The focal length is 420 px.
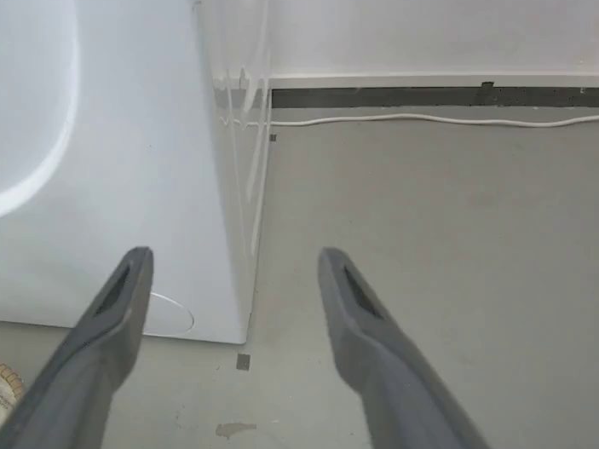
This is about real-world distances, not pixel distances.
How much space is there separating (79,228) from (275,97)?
23.27 inches

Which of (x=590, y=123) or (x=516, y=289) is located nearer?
(x=516, y=289)

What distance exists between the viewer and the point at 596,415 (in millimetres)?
502

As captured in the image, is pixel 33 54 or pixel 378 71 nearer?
pixel 33 54

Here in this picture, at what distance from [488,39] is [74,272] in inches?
29.52

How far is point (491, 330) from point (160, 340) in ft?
1.388

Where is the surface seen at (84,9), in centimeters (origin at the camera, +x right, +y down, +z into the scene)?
(-11.0, -11.2, 20.0)

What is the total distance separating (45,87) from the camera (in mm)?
255

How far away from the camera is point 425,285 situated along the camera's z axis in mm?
603

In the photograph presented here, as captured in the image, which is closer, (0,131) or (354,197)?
(0,131)

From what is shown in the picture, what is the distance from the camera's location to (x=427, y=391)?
0.240 feet

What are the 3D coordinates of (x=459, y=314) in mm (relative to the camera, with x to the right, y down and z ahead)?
(203, 117, 577)

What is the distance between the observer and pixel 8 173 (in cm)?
31.2

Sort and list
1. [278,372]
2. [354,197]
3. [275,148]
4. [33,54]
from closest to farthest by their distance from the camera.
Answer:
1. [33,54]
2. [278,372]
3. [354,197]
4. [275,148]

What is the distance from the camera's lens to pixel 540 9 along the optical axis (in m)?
0.728

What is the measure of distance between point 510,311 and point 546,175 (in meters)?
0.275

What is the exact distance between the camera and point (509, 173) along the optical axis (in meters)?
0.745

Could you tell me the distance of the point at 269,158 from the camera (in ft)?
2.537

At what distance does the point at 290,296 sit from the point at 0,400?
1.207 feet

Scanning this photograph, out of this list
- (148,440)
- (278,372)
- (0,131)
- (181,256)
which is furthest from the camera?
(278,372)

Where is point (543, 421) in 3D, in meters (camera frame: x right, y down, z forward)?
(0.264, 0.216, 0.494)

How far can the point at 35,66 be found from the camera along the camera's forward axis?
244 millimetres

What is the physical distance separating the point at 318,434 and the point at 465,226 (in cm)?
38.1
